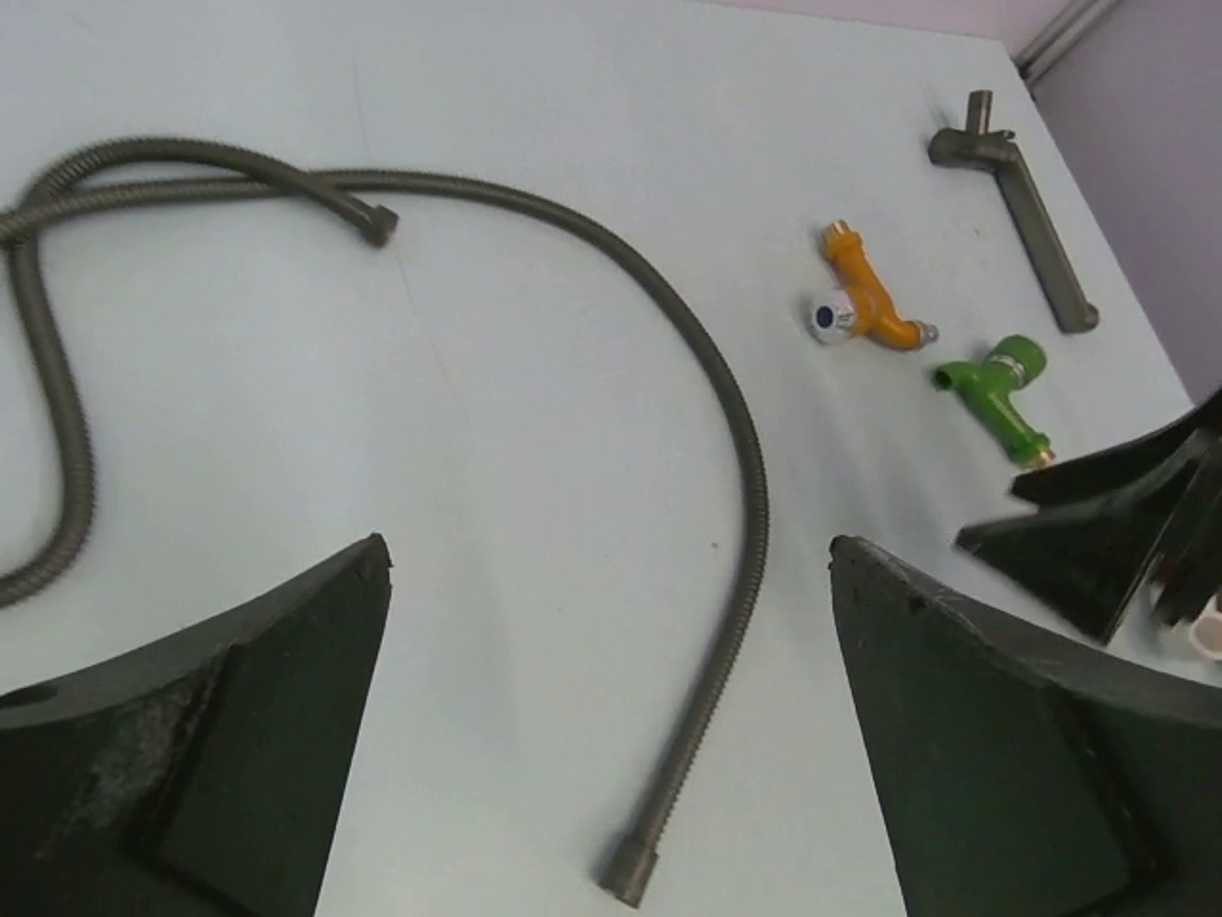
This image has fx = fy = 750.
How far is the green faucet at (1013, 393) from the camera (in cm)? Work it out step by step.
Real size ≈ 6.7 cm
Edges: (983, 424), (1045, 362)
Size in the image = √((1045 - 983)² + (424 - 362)²) = 88 px
Distance from the camera = focal length · real size / size in the image = 750 · 6.7 / 88 = 57.1 cm
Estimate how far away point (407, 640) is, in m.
0.368
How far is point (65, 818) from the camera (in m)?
0.062
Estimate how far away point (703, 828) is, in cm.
38.6
